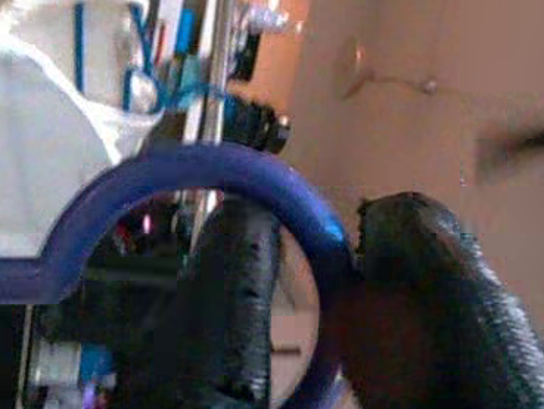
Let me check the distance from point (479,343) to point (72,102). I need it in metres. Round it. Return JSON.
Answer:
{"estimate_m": 0.48}
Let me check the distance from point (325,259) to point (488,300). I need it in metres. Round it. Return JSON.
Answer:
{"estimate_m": 0.03}
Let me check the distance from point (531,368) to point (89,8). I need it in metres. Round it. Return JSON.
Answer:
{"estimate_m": 0.54}
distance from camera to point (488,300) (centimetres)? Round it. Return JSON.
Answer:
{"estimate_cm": 7}
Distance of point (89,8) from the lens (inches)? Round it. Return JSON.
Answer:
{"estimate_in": 21}
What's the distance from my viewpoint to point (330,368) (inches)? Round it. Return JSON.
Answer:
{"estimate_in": 4}
